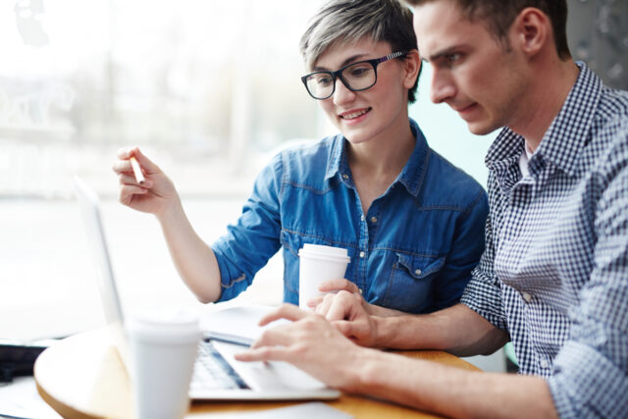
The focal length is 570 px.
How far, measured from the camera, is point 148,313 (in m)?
0.70

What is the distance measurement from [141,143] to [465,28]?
7.78 feet

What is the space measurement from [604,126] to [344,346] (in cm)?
65

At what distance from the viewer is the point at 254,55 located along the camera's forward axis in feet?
11.2

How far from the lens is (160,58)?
3049 mm

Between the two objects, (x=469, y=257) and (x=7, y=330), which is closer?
(x=469, y=257)

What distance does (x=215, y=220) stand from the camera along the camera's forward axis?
3.49 meters

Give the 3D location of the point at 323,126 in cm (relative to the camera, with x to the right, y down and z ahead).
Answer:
(6, -51, 351)

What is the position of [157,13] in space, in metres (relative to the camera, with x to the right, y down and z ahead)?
(-0.80, -1.01, 2.92)

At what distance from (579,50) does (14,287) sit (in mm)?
2638

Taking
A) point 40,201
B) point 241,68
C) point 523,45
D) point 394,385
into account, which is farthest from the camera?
point 241,68

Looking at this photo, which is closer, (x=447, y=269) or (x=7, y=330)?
(x=447, y=269)

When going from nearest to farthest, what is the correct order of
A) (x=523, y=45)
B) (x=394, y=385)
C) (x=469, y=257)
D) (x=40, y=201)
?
(x=394, y=385), (x=523, y=45), (x=469, y=257), (x=40, y=201)

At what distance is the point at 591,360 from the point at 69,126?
2520 mm

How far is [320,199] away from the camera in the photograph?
1634 millimetres

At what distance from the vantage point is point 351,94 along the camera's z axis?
1.55 metres

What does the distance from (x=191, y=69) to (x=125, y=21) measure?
20.2 inches

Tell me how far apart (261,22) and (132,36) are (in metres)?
0.81

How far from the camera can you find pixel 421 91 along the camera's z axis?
243 centimetres

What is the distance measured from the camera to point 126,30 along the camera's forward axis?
2.80m

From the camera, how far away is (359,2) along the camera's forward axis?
5.16 ft

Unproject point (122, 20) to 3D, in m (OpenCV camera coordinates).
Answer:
(-0.93, -0.92, 2.75)

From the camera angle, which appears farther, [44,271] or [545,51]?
[44,271]
